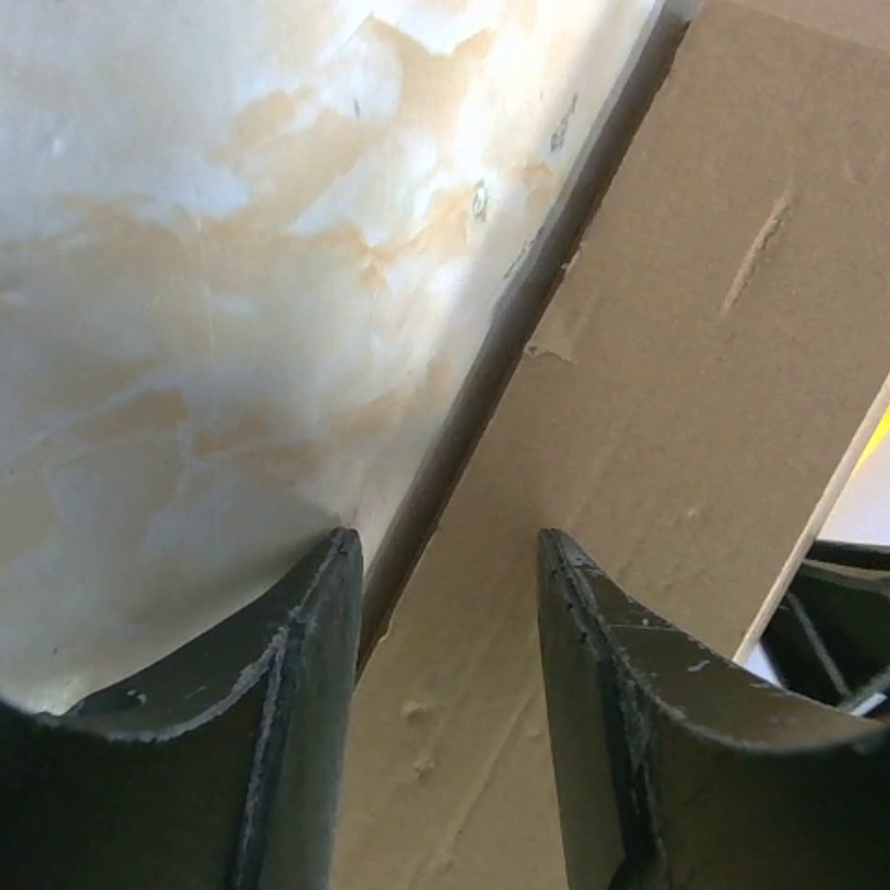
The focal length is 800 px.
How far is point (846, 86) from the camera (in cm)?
13.8
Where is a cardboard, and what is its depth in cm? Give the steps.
Location: (737, 319)
Endpoints: (521, 358), (824, 514)
Apparent size = √((824 − 521)² + (514 − 358)²) = 341 px
Physical size ≈ 6.1 cm
Distance = focal length × physical size / apparent size = 800 × 6.1 / 341 = 14.3 cm
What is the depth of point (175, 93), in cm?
8.4
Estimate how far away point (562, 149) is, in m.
0.152
